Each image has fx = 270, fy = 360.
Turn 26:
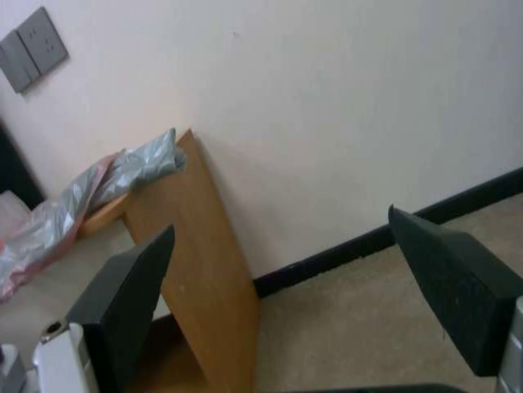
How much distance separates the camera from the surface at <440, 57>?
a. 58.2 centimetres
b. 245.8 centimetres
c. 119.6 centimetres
a
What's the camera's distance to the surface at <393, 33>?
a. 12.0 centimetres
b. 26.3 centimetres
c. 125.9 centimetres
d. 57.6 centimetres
d
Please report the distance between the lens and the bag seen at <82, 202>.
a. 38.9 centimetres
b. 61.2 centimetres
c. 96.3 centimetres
a
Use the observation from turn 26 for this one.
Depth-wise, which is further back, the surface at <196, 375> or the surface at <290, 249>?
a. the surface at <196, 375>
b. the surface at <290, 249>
b
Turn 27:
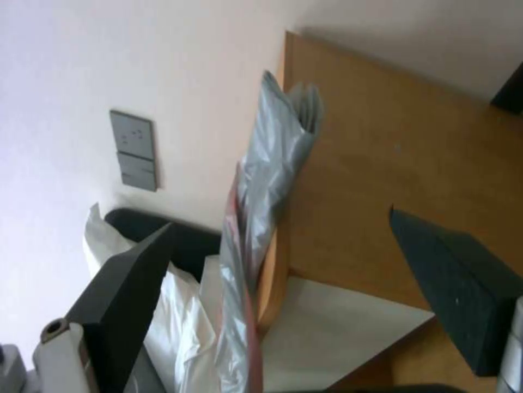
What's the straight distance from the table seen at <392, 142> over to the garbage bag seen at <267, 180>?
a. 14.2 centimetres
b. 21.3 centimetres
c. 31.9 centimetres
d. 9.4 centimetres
b
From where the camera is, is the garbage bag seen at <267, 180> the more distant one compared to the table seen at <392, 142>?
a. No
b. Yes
a
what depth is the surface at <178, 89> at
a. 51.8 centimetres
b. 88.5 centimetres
a
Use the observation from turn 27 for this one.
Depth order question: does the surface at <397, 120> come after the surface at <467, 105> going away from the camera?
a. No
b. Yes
a
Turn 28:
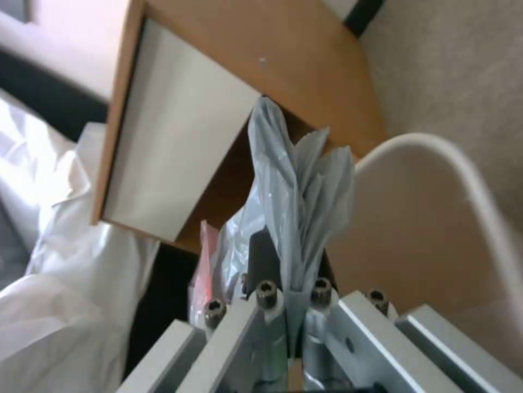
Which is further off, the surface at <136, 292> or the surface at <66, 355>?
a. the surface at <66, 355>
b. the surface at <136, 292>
b
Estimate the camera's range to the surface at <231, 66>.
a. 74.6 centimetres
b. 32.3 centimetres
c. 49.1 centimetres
b
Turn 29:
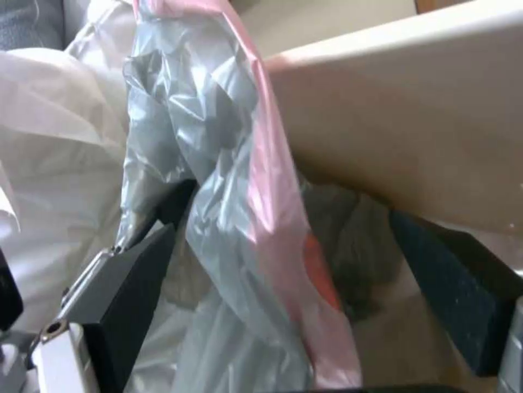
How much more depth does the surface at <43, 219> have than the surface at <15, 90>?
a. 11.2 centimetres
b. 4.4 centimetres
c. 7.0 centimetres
c
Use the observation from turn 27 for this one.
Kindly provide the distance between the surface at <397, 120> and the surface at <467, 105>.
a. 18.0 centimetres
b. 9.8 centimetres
a
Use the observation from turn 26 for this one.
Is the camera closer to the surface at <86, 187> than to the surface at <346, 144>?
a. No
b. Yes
b
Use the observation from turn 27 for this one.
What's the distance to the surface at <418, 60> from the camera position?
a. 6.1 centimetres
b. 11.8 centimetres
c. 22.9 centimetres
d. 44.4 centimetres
d
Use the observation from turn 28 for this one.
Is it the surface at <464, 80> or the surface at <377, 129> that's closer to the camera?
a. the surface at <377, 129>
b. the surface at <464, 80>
b
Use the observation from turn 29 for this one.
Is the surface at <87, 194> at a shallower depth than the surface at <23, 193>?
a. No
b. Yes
a
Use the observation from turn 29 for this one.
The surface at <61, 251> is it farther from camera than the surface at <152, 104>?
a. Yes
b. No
a
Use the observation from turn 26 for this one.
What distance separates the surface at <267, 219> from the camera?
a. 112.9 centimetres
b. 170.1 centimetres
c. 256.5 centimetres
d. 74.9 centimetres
d
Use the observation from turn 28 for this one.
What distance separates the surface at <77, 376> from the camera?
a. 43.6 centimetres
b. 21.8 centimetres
a
